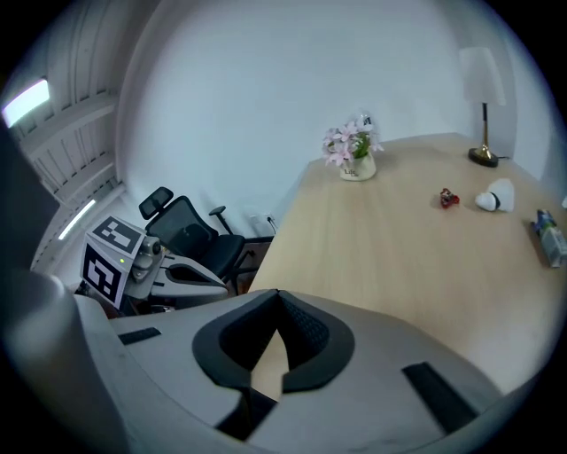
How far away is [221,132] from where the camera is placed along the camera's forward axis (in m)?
0.856

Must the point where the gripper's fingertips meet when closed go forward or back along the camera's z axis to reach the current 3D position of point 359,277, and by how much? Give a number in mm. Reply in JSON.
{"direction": "forward", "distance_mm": 91}

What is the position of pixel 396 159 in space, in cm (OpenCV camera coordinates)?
(45.9, -26.0, 39.1)

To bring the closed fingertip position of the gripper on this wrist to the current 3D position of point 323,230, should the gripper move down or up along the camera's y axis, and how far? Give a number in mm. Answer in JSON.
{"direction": "up", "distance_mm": 39}

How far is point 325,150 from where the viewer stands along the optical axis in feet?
1.309

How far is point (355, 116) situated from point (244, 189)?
99.9 cm

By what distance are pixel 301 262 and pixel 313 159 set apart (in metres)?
0.758

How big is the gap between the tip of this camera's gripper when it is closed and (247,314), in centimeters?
3.9

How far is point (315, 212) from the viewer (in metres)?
0.389

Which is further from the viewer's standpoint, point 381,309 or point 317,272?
point 317,272

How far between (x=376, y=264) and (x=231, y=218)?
5.040 feet

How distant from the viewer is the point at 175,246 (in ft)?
3.391

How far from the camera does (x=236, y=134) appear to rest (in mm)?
837

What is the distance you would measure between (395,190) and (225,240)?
4.040 ft

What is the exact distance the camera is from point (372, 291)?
0.557ft

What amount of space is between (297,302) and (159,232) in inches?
54.33

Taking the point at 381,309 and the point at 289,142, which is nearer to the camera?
the point at 381,309

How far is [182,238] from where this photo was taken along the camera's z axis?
1.085m

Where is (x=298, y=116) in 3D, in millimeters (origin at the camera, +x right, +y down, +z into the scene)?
(109, -639, 652)

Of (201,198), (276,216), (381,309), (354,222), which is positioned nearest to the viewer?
(381,309)

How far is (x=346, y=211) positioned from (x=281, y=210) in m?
0.904

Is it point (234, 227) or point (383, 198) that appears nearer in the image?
point (383, 198)

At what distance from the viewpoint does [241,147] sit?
0.905m

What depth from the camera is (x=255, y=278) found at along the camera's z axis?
0.996 feet

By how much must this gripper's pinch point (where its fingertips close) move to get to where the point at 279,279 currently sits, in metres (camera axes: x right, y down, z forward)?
(0.007, 0.063, 0.165)

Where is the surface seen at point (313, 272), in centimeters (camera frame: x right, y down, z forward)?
(6.6, 9.2, 24.8)

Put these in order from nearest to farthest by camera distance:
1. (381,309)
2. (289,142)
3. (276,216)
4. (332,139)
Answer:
1. (381,309)
2. (332,139)
3. (289,142)
4. (276,216)
